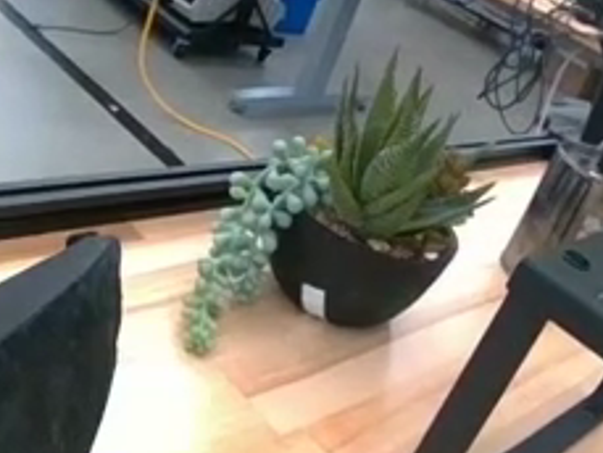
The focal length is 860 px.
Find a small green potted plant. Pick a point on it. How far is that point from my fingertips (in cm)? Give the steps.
Where the fingertips would meet: at (423, 280), depth ≈ 11.0 cm
Small green potted plant: at (364, 254), depth ≈ 41.4 cm
Ahead = object depth - fingertip depth = 41.4 - 11.0 = 30.4 cm
Right of the fingertips ≈ 0.0 cm
Down from the fingertips ≈ 4.0 cm
Straight-line distance = √(ahead² + right² + down²) = √(30.4² + 0.0² + 4.0²) = 30.7 cm
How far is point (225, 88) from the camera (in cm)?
316.1
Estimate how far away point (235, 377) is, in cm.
38.2
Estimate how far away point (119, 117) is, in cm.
260.1
